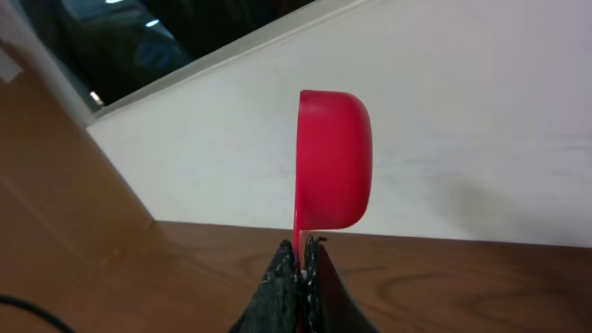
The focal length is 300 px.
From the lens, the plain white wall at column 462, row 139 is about 36.3 centimetres away.
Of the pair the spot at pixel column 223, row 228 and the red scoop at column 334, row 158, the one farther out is the spot at pixel column 223, row 228.
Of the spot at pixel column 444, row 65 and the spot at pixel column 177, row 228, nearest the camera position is the spot at pixel column 444, row 65.
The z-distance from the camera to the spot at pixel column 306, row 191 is 9.4 centimetres.
